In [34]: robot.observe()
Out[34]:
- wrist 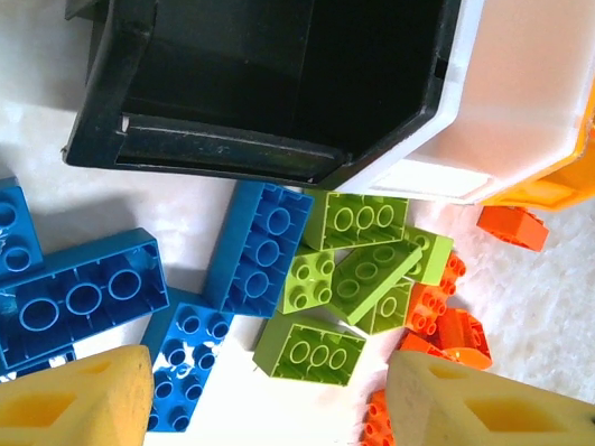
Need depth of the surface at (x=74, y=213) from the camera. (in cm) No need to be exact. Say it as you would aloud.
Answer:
Seventeen centimetres
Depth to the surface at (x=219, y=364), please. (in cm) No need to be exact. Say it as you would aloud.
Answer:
Twenty-four centimetres
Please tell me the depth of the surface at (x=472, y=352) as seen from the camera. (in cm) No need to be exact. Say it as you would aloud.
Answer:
Thirty-four centimetres
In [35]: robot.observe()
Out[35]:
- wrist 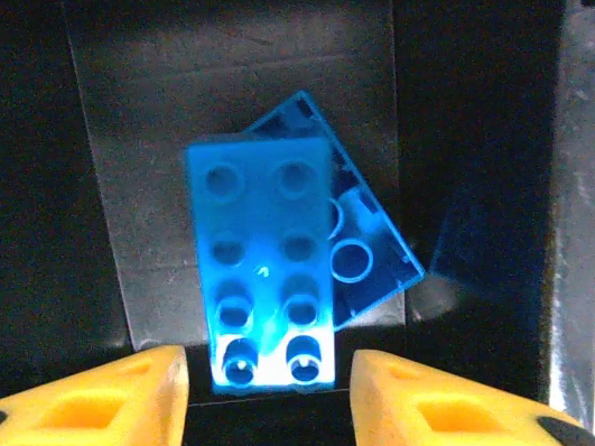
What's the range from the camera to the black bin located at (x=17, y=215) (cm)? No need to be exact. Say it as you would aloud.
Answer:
Ten centimetres
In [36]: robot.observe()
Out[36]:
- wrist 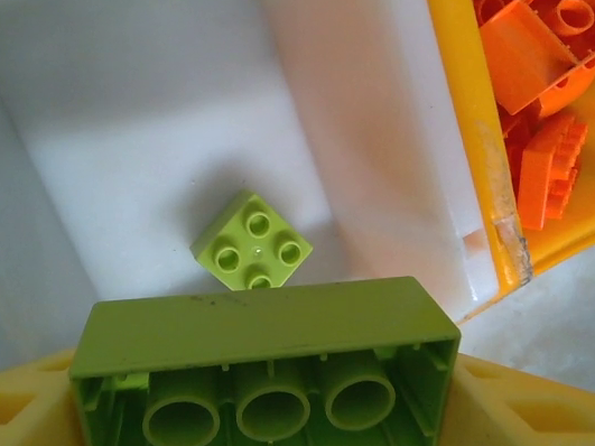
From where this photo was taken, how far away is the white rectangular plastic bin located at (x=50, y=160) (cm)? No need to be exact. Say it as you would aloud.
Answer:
Fifteen centimetres
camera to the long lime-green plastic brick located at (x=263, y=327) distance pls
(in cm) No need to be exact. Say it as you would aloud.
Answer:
Eight centimetres
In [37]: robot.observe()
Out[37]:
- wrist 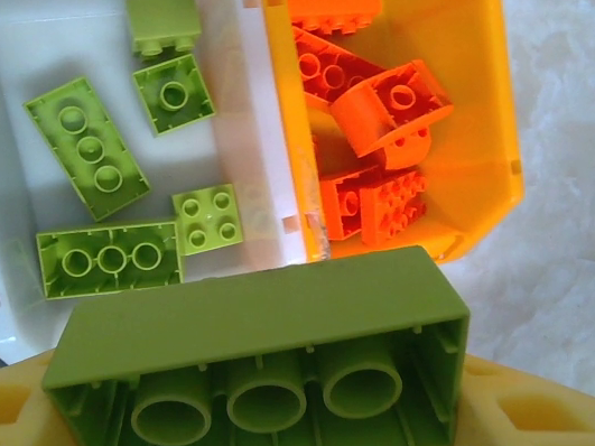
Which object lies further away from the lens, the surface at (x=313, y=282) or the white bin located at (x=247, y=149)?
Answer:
The white bin located at (x=247, y=149)
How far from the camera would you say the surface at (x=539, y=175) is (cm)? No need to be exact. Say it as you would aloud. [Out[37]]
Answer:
Thirty-four centimetres
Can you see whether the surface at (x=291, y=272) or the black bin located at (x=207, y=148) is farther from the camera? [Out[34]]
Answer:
The surface at (x=291, y=272)
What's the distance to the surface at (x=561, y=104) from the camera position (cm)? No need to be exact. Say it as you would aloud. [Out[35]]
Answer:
Seven centimetres
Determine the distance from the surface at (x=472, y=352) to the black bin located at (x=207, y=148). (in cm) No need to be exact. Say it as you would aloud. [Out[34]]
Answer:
Twenty-seven centimetres
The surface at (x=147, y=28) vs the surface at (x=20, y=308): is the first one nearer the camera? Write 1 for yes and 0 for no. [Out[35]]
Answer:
0
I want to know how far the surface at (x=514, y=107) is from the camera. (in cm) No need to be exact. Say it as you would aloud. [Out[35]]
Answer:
Eight centimetres
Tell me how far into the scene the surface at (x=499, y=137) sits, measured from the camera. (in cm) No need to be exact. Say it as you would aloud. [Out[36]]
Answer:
Twelve centimetres
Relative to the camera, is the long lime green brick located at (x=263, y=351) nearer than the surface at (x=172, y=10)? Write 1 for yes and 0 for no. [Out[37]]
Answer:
1
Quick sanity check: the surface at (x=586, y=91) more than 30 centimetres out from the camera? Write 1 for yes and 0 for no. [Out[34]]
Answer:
0
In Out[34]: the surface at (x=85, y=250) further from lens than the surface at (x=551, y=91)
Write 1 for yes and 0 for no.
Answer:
0
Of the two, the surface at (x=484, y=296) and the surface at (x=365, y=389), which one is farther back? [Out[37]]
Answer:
The surface at (x=484, y=296)
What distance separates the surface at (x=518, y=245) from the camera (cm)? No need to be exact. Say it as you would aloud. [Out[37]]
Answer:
Thirty-four centimetres
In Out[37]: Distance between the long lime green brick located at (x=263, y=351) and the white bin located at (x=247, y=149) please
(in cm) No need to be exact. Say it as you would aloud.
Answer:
Fourteen centimetres
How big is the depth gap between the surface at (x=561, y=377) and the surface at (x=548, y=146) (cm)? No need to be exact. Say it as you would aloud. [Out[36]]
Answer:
Nine centimetres
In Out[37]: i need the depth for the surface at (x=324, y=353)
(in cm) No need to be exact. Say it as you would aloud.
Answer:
Eight centimetres
